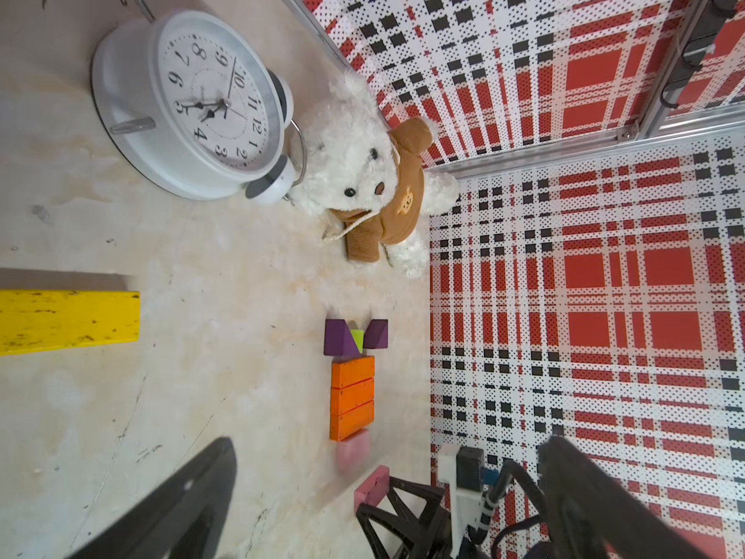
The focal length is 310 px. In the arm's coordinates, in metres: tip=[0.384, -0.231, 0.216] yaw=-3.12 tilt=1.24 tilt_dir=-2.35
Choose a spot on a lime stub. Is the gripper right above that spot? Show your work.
Lime stub: at (358, 339)
Spot straight below the gripper: (71, 413)
Error right in the image: about 0.280 m
Error up in the image: about 0.055 m
Image right, in the arm's axes = (cos(yaw), sin(yaw)) = (cos(-3.12), sin(-3.12)) = (-1.000, -0.022)
Image up, in the arm's axes = (-sin(yaw), cos(yaw)) = (0.022, -1.000)
Move = error right * image right + error up * image up = 0.280 * (-1.000, -0.022) + 0.055 * (0.022, -1.000) = (-0.279, -0.061) m
Target = tip + move = (0.384, -0.231) + (-0.279, -0.061) = (0.105, -0.292) m
Distance to move = sqrt((-0.279)^2 + (-0.061)^2) = 0.286 m
Lined up (within 0.02 m)? 0.286 >= 0.02, so no
